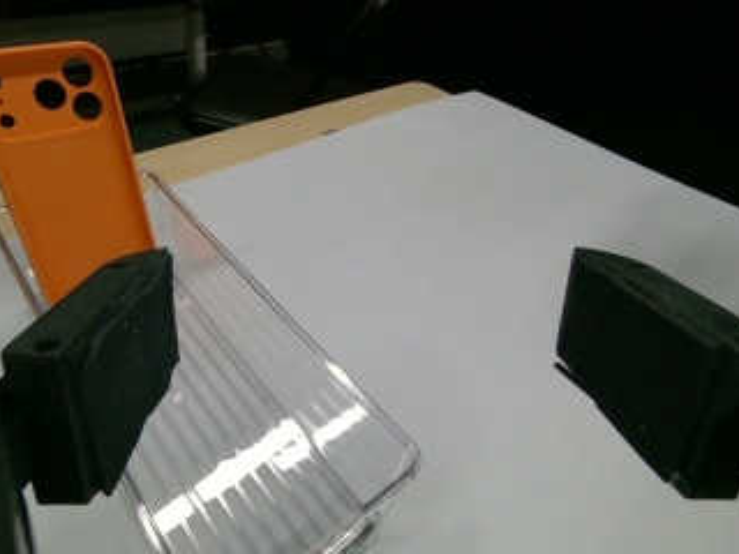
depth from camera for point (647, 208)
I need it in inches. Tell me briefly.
Point (647, 208) has a depth from the camera of 21.6 in.
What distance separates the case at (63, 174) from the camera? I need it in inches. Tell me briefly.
From the lens, the case at (63, 174) is about 11.2 in away.
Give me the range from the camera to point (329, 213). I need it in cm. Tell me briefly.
Point (329, 213) is at a depth of 44.4 cm.
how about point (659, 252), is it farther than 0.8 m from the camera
No
